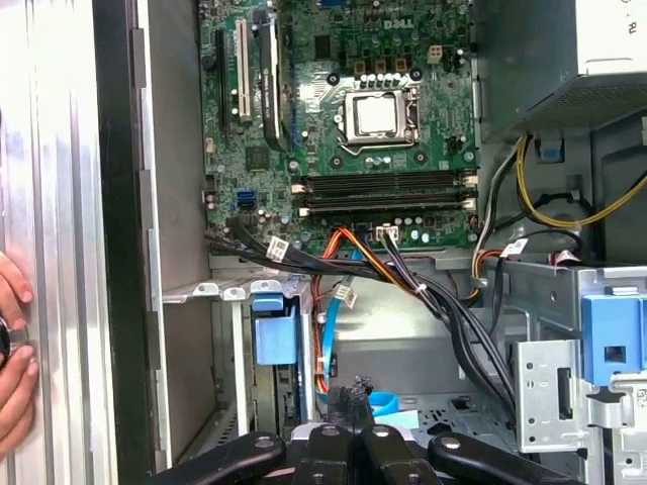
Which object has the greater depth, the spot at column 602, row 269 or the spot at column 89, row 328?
the spot at column 89, row 328
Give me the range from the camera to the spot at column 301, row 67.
~36.1 centimetres
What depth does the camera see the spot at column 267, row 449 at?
~10.3 centimetres
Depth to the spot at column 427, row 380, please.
~38.0 centimetres
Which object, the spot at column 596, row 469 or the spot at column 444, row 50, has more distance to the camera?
the spot at column 444, row 50
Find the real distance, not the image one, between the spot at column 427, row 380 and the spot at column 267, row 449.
~30.8 centimetres
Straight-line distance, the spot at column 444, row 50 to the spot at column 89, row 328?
~42.8 centimetres
